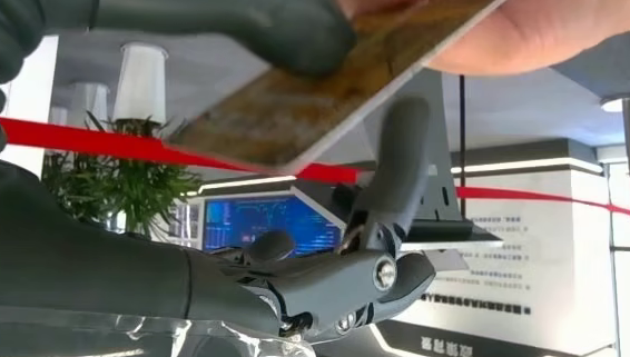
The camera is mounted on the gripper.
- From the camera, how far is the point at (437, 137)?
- roughly 127.8 cm
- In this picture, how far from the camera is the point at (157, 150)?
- roughly 115.0 cm
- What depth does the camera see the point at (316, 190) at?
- roughly 127.7 cm
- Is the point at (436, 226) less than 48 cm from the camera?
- no
